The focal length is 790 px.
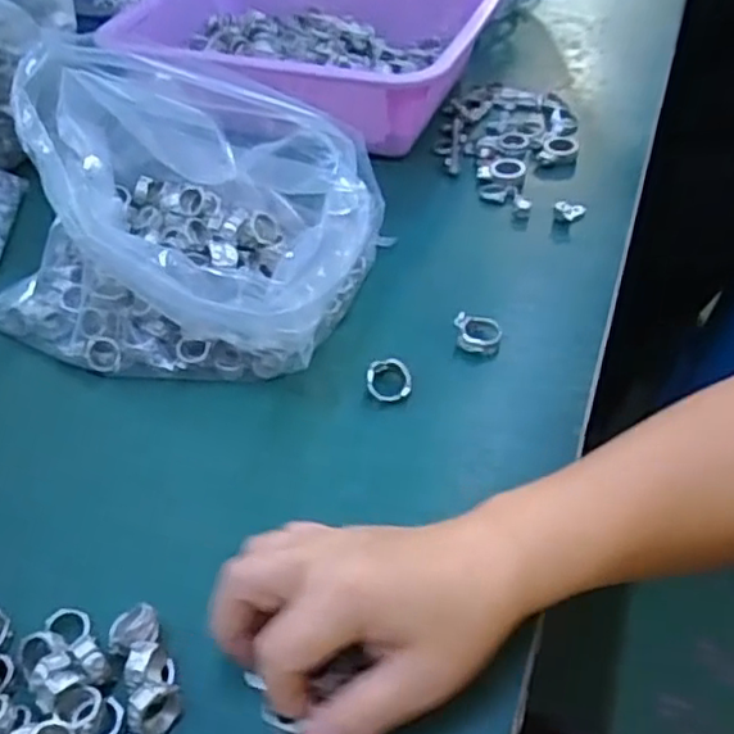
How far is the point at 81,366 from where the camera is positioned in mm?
474

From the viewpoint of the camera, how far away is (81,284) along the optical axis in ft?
1.608

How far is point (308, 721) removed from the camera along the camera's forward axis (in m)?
0.309

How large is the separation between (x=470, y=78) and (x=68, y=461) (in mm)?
490

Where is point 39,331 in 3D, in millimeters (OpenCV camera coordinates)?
(-214, -23, 495)

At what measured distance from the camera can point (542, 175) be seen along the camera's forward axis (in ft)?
1.993

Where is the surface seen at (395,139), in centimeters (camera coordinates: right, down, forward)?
(2.0, -17.4, 61.9)

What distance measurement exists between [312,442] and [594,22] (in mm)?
548

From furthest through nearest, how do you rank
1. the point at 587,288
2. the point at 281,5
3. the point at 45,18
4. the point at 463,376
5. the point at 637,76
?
the point at 281,5
the point at 637,76
the point at 45,18
the point at 587,288
the point at 463,376

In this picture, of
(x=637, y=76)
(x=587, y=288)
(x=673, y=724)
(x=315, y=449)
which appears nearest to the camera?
(x=315, y=449)

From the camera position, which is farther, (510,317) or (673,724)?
(673,724)

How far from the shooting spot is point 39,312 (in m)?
0.499

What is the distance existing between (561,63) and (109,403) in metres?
0.513

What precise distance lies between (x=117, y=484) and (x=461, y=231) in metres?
0.303

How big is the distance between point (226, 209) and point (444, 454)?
0.210 metres

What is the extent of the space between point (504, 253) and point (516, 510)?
0.257m

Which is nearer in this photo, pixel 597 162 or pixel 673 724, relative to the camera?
pixel 597 162

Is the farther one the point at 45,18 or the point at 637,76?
the point at 637,76

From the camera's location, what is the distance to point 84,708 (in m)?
0.316

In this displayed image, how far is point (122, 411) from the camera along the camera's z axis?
444 mm

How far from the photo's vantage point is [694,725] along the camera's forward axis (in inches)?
40.00

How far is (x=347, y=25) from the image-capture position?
2.314 ft

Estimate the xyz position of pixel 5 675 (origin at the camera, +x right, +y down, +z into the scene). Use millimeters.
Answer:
(-161, 138, 330)
